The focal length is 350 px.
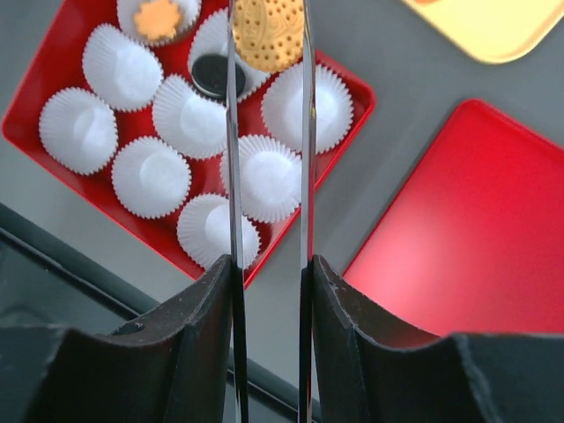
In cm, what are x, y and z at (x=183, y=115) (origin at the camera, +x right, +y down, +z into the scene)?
(-8.7, -8.7, 30.5)

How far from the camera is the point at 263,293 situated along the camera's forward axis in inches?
13.18

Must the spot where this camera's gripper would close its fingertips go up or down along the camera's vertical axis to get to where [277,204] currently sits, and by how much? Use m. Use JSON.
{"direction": "up", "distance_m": 0.029}

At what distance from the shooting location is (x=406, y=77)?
296 mm

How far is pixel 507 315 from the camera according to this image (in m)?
0.30

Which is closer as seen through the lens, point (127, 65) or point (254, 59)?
point (254, 59)

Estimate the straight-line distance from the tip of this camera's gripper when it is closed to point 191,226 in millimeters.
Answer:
180

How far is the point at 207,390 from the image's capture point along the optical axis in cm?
8.4

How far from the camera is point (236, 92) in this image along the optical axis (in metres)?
0.29

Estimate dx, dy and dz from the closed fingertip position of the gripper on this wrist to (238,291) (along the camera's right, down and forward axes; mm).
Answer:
(-13, 10, -14)

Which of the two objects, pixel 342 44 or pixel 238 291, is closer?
pixel 238 291

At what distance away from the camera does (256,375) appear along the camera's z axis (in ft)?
1.14

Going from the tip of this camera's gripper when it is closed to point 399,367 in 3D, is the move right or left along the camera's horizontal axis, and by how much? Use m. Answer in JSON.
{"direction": "right", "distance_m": 0.019}

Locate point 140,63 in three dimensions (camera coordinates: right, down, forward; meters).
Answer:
(-0.127, -0.136, 0.308)

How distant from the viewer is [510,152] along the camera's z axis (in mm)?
289

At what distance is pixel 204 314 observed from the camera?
0.273ft

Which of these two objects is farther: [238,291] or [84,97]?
[84,97]

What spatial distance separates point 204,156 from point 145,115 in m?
0.07

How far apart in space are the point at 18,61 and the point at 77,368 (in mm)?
428

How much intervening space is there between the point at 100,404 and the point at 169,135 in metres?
0.29

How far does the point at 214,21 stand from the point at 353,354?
299mm

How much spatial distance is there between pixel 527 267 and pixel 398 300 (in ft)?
0.37

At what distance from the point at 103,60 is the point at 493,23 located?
13.32 inches

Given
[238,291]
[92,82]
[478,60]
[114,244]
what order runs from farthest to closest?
[114,244], [92,82], [478,60], [238,291]

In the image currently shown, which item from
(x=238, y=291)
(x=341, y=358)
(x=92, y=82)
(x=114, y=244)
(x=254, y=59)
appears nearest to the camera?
(x=341, y=358)

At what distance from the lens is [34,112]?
0.992 ft

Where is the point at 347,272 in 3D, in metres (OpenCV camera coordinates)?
(0.060, 0.054, 0.318)
